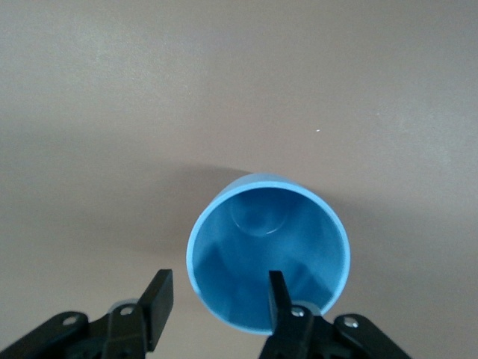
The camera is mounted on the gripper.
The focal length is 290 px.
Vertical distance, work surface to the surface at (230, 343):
0.0 cm
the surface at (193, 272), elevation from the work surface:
10.6 cm
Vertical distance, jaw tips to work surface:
8.5 cm
